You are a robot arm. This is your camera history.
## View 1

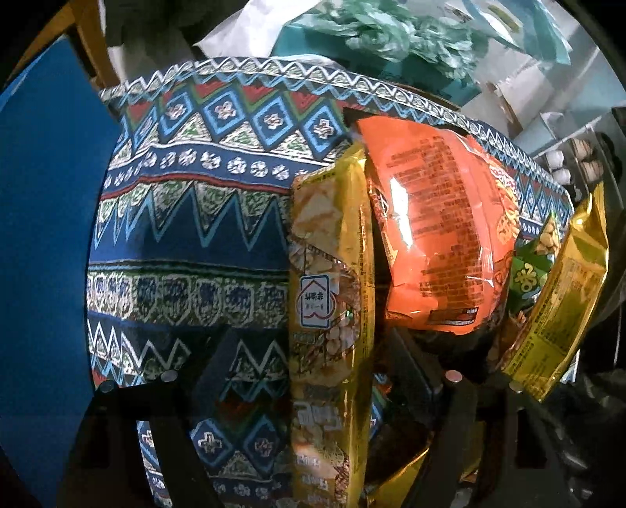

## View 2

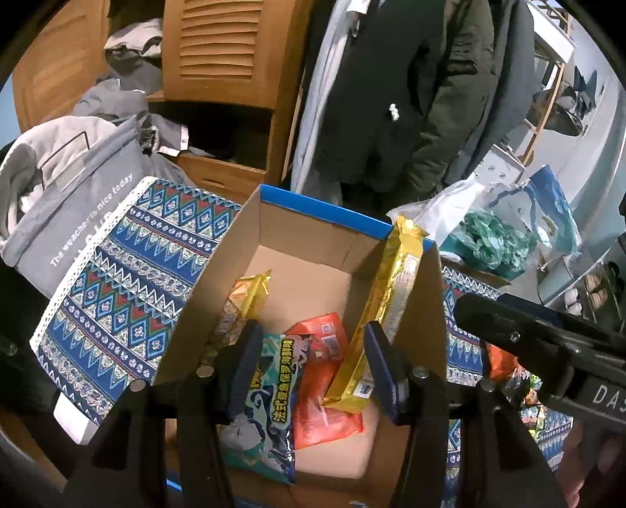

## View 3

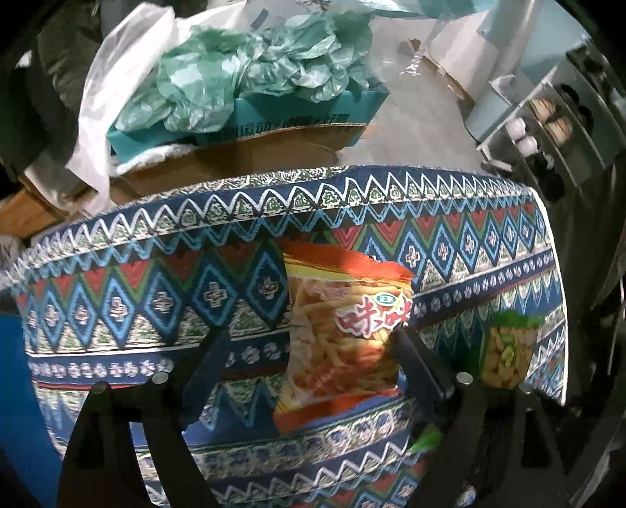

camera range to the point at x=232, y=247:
14.3 cm
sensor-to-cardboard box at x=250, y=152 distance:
26.9 cm
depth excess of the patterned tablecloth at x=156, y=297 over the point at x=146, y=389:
7.0 cm
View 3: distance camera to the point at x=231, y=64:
15.1 cm
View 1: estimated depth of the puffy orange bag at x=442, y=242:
9.7 cm
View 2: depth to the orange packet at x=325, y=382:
23.4 cm
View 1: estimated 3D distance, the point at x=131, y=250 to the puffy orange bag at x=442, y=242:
15.9 cm
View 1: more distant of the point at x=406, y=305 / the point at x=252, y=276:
The point at x=252, y=276
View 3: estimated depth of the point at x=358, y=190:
15.9 cm
